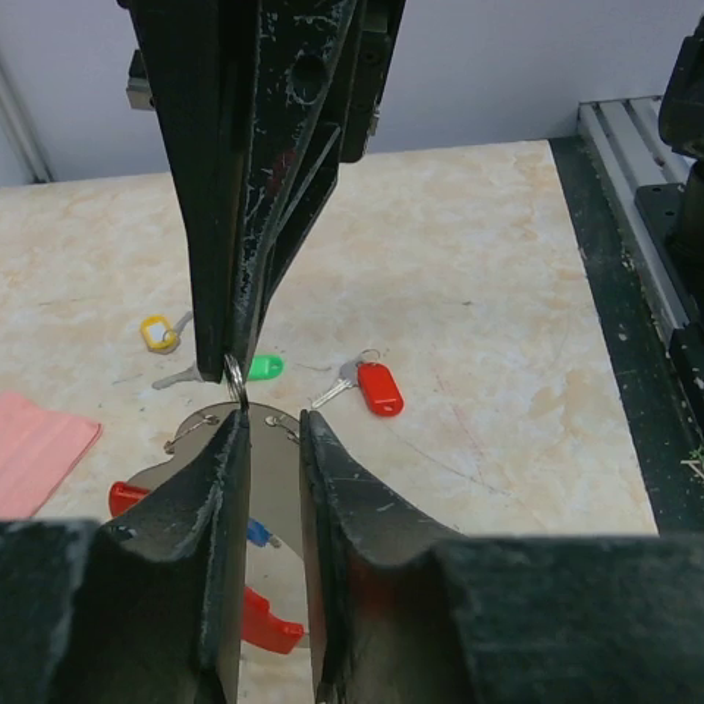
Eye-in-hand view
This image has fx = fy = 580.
Euclidean distance to the bare silver key @ column 346, row 380 from fingertips: 242 mm
required lateral move for the red key @ column 376, row 382: Right
the green key @ column 266, row 365 lateral position vs fingertips: Left 7 mm
remaining stroke from the gripper tips to the red key @ column 376, row 382: 144 mm
